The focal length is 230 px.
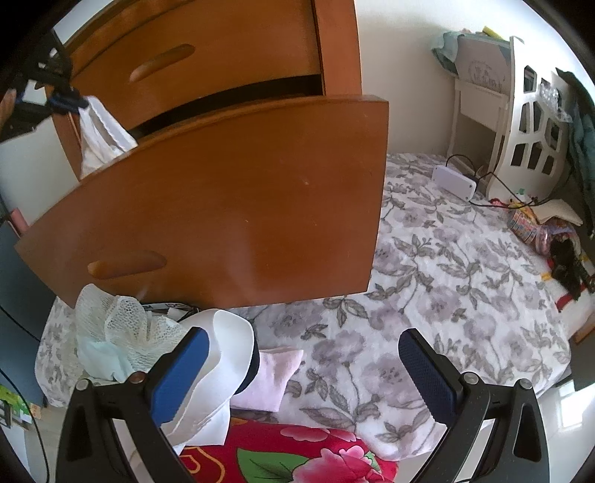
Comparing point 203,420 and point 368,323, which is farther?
point 368,323

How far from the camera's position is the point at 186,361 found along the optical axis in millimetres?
83

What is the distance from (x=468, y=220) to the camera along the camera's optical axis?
1.263 ft

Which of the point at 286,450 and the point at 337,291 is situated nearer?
the point at 286,450

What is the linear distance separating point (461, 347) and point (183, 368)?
317 millimetres

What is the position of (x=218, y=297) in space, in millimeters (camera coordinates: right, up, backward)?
(-67, -29, -174)

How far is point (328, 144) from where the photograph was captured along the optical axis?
9.1 centimetres

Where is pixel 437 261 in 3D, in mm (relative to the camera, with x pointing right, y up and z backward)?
(227, 1, -332)

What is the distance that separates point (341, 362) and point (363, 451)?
0.131 metres

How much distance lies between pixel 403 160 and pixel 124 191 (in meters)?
0.657

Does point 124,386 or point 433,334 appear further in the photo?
point 433,334

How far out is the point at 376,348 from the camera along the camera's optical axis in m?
0.262

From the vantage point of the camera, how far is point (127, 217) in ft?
0.354

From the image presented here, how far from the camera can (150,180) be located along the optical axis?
94mm

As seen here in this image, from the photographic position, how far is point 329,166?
9.9cm

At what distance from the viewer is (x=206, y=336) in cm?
10.8

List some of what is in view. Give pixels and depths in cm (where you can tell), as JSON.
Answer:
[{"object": "drawer", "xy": [222, 207], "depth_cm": 11.2}, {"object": "net cloth", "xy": [119, 327]}, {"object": "white cloth", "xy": [222, 364], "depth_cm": 15.1}, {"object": "flowered bedspread", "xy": [446, 279], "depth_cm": 30.9}]

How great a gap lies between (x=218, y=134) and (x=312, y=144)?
0.137 feet
